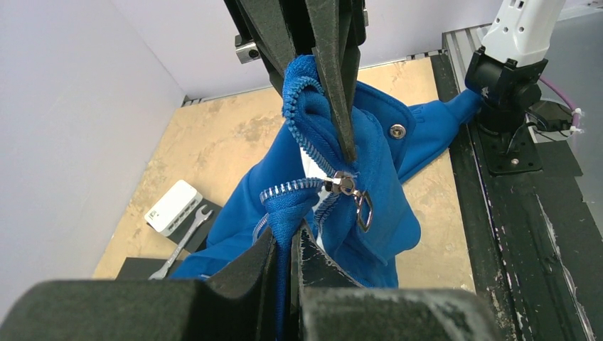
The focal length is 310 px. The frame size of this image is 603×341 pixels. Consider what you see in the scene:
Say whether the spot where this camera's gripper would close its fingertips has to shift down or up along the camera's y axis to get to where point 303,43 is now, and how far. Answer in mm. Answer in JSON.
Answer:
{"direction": "up", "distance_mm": 87}

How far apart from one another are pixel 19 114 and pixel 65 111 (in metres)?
0.079

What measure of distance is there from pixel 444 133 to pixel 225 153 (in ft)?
1.535

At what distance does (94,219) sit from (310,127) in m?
0.700

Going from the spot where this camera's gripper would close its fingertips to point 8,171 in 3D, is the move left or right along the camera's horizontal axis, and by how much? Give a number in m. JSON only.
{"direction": "left", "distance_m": 0.497}

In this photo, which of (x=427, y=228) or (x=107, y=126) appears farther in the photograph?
(x=107, y=126)

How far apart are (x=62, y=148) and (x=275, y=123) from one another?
43.3 centimetres

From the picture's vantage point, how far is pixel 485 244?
0.423m

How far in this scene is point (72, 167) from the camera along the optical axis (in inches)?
24.21

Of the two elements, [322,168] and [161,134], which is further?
[161,134]

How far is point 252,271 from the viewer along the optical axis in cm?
8.4

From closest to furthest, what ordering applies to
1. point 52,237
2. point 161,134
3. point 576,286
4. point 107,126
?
point 576,286
point 52,237
point 107,126
point 161,134

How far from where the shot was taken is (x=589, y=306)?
0.343 meters

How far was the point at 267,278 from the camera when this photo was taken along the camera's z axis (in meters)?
0.078

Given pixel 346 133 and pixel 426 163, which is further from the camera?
pixel 426 163

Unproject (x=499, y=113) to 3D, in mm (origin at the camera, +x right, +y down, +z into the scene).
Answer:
(289, -87, 452)

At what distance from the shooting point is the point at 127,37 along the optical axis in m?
0.767

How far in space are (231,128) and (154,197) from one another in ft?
0.793

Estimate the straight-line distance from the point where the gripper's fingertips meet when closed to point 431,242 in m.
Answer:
0.364

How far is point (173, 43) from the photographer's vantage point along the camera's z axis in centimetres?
80.8

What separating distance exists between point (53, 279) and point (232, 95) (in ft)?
1.925

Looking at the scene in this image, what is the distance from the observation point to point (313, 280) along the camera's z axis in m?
0.077

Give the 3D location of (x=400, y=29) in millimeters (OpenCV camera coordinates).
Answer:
(219, -326, 699)

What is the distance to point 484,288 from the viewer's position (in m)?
0.397

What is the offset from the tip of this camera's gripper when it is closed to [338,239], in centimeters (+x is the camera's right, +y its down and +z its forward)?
(2.4, 1.0, 1.0)

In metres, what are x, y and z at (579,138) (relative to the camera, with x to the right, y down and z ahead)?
(0.413, -0.050, 0.456)

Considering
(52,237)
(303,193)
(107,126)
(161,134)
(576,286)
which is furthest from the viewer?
(161,134)
